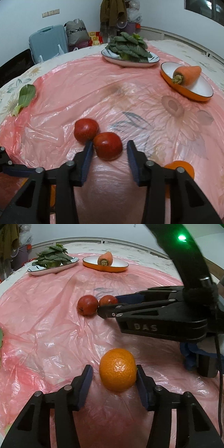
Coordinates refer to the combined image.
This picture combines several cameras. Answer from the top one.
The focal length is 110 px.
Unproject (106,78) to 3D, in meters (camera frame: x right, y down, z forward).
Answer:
(-0.012, -0.068, 0.209)

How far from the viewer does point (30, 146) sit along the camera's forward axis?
0.378 ft

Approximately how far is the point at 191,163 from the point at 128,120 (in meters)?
0.112

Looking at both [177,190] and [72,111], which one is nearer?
[177,190]

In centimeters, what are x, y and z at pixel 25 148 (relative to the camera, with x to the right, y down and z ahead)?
(-12.9, 5.3, 11.1)

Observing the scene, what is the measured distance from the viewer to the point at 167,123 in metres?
0.143

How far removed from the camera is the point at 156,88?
201mm

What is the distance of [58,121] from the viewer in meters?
0.145

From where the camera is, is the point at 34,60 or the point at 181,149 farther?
the point at 34,60

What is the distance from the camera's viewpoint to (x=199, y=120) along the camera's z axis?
147 mm

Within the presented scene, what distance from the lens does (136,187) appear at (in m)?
0.091

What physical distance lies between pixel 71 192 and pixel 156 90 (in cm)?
20.6

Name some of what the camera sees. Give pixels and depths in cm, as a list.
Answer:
- loose green leaf (25,96): 18.4 cm
- orange bowl (190,93): 18.1 cm
- carrot (188,74): 18.3 cm

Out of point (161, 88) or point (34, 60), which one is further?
point (34, 60)

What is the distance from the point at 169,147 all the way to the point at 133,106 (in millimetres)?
82

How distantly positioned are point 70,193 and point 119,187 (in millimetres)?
65

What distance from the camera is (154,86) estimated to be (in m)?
0.203

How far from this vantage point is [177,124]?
14.1cm
